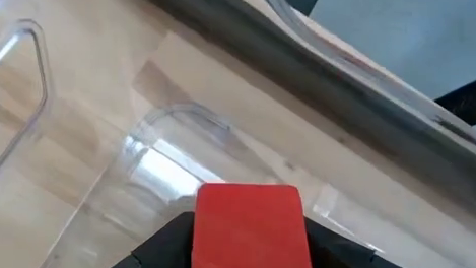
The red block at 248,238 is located 24 millimeters from the end effector's fingertips.
